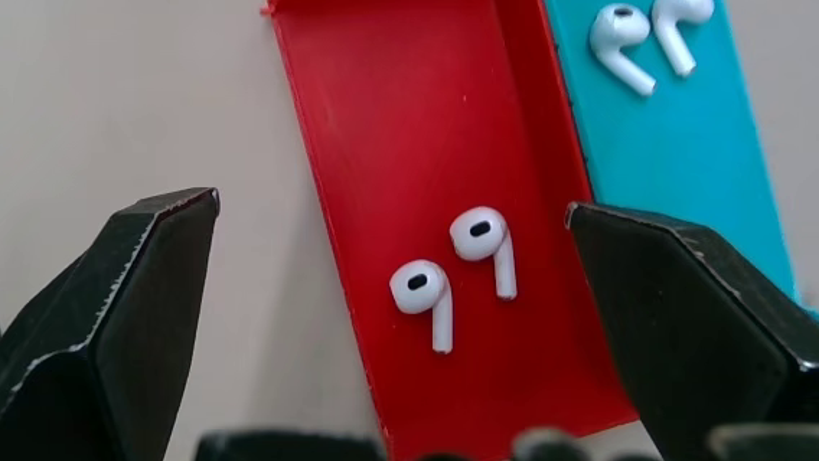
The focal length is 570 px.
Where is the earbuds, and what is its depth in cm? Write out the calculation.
Location: (479, 235)
Edges: (470, 211), (505, 299)
Size in the image = √((505 − 470)² + (299 − 211)²) = 95 px
Physical size ≈ 2.9 cm
Distance from the camera = focal length × physical size ÷ size in the image = 570 × 2.9 ÷ 95 = 17.4 cm
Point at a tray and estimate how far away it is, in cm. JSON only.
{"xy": [378, 45], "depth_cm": 17.0}
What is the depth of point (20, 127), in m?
0.165
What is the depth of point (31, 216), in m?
0.165
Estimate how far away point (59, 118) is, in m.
0.166
